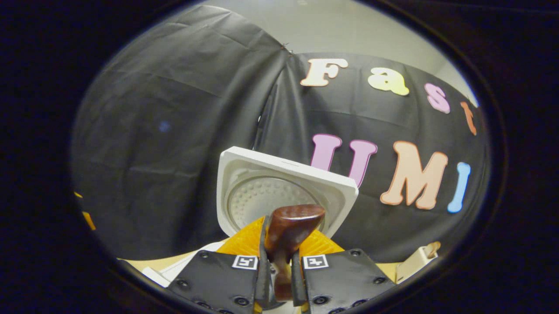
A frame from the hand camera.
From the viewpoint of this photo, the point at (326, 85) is 26.1 in away.
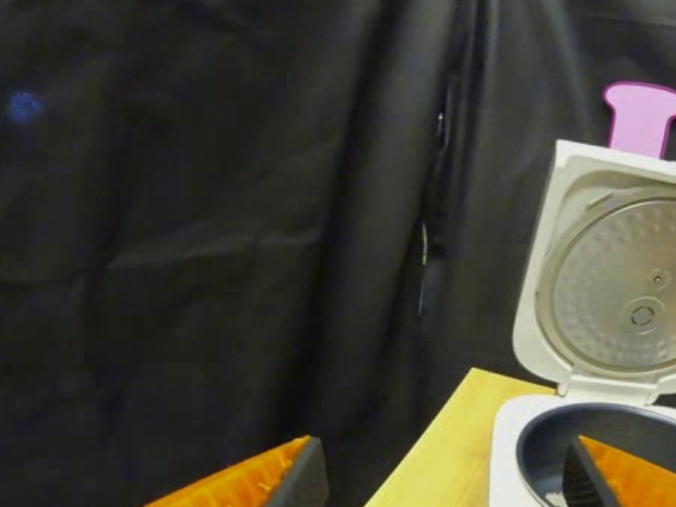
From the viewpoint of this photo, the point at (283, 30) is 18.6 in away.
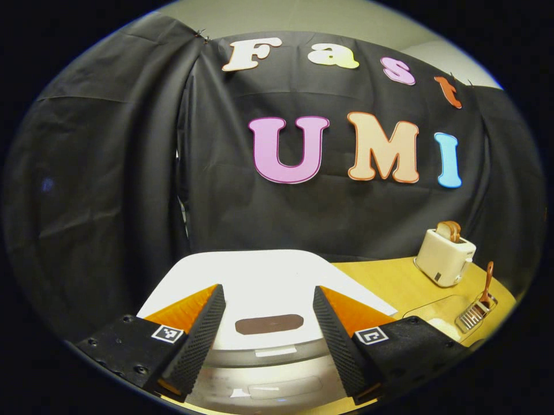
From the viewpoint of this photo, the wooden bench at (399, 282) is 16.9 in away.
